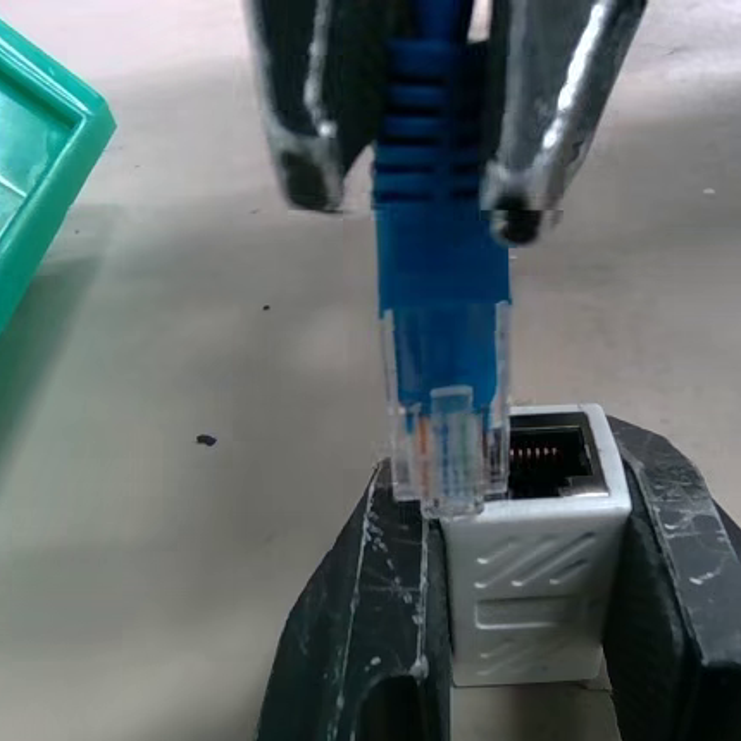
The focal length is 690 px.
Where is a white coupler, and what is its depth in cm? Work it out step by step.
Location: (535, 543)
Edges: (446, 549), (620, 541)
Size in the image = sqrt((620 - 446)^2 + (549 - 541)^2) = 174 px
Physical size ≈ 1.9 cm
Distance from the camera = focal length * physical size / size in the image = 690 * 1.9 / 174 = 7.5 cm
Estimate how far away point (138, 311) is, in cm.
16.0
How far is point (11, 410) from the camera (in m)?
0.138
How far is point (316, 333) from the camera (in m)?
0.147
